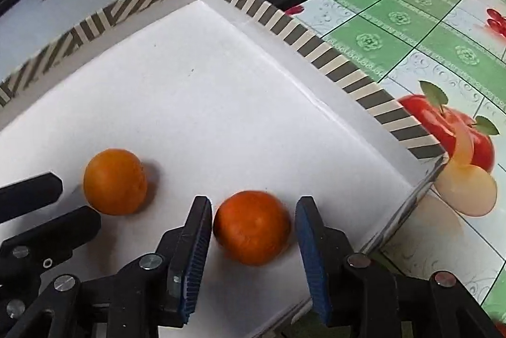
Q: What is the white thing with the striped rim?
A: It is a shallow open box.
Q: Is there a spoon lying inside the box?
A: No, there is no spoon in the box.
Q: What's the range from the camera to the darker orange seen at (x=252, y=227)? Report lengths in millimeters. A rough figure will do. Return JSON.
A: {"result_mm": 112}
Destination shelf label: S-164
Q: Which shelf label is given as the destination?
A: The destination shelf label is S-164.
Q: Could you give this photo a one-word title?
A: Oranges
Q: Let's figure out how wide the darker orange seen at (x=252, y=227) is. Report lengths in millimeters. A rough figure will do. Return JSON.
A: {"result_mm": 31}
